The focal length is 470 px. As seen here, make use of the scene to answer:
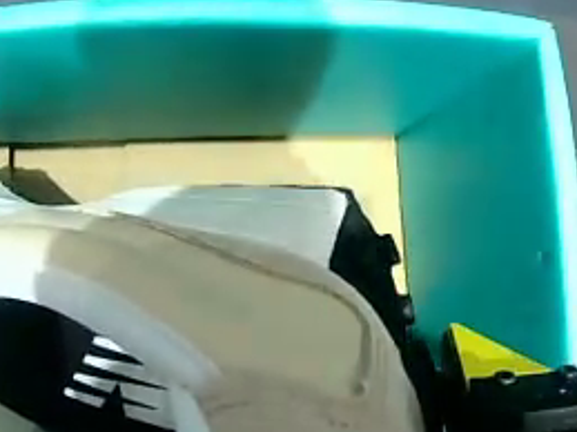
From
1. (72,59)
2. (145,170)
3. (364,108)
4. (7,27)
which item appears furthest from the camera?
(145,170)

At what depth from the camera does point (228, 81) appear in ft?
0.494

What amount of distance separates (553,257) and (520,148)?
3.6cm

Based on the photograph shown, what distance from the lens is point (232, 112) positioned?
190mm

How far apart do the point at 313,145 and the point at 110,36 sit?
14.5 cm

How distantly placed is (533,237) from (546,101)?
0.041 m

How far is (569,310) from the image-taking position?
11.4cm

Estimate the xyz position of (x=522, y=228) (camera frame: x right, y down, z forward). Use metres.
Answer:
(0.072, 0.005, 0.135)

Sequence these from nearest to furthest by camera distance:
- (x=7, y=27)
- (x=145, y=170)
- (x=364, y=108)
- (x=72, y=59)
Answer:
(x=7, y=27)
(x=72, y=59)
(x=364, y=108)
(x=145, y=170)

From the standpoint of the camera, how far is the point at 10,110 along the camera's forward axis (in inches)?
6.60

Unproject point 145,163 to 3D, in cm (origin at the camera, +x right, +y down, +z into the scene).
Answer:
(-7.4, -2.5, 23.5)

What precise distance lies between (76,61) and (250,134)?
11.7 centimetres

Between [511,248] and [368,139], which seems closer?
[511,248]

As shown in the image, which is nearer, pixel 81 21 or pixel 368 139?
pixel 81 21

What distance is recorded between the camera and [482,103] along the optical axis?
15.3 centimetres

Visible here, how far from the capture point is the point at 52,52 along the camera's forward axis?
0.118 meters

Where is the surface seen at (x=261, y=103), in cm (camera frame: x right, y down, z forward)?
(-1.1, -4.3, 17.9)

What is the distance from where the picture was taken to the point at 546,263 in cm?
12.2

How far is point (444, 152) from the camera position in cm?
18.9

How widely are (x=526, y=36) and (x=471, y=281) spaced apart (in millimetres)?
98

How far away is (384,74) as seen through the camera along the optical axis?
14.7 centimetres

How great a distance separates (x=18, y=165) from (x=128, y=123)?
3.29 inches
